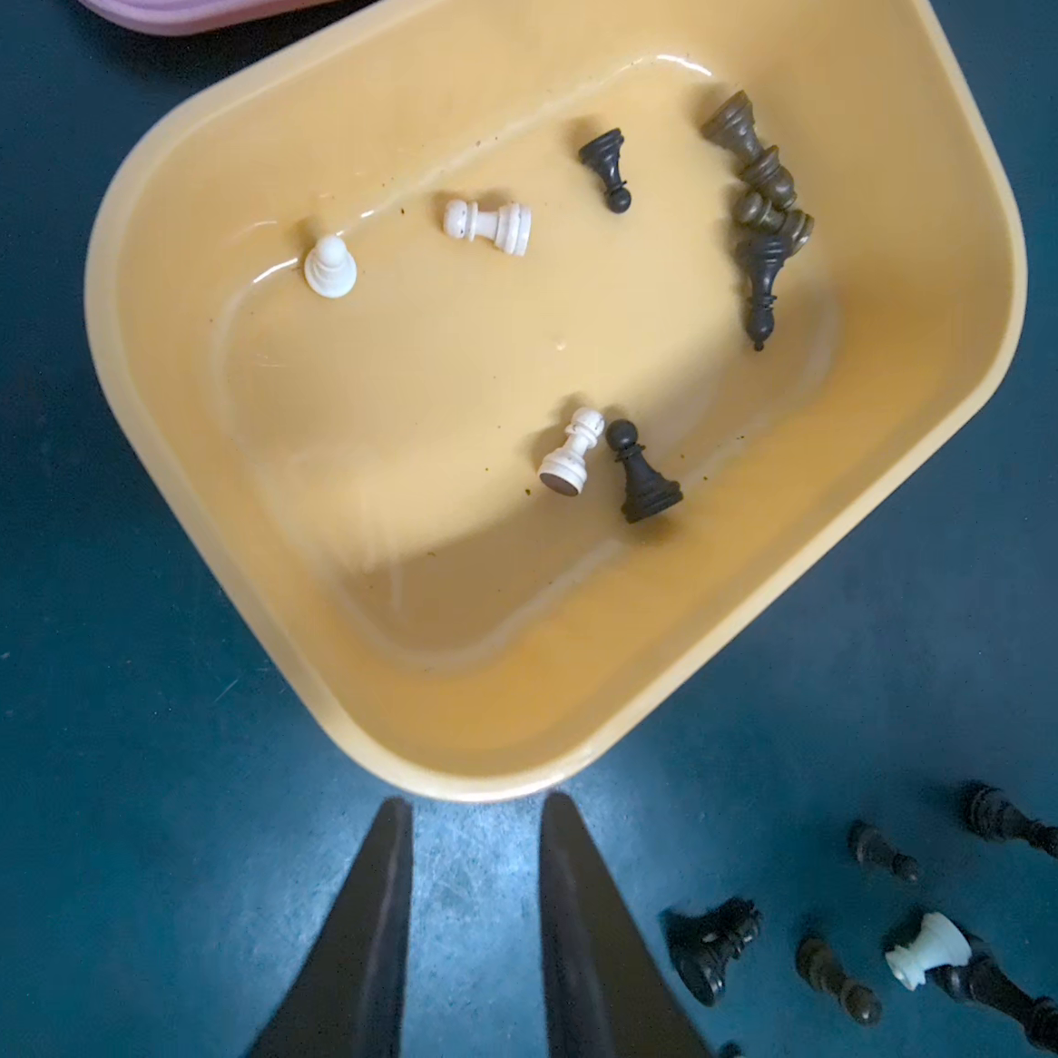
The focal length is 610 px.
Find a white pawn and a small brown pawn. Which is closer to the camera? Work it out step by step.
White pawn: at (473, 224), depth ≈ 19.8 cm
Small brown pawn: at (872, 851), depth ≈ 23.8 cm
Comparison: 19.8 < 23.8
Answer: white pawn
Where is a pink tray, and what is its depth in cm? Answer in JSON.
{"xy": [188, 12], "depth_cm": 17.5}
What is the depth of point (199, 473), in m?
0.13
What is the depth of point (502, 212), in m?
0.20
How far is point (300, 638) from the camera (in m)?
0.13
